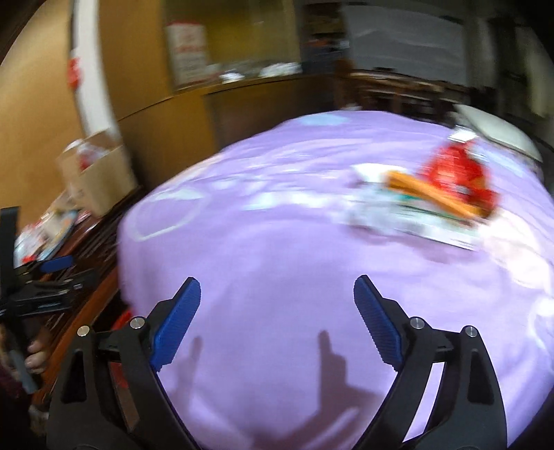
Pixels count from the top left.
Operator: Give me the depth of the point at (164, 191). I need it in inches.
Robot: Depth: 13.6 in.
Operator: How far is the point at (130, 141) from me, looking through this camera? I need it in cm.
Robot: I'd estimate 62.5 cm.
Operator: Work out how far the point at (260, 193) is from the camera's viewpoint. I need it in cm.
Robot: The point at (260, 193) sits about 29.5 cm away.
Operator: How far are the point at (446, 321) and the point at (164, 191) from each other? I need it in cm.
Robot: ~43.2 cm
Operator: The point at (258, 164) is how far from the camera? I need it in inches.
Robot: Looks like 14.4 in.
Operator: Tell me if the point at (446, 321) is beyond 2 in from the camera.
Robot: Yes.
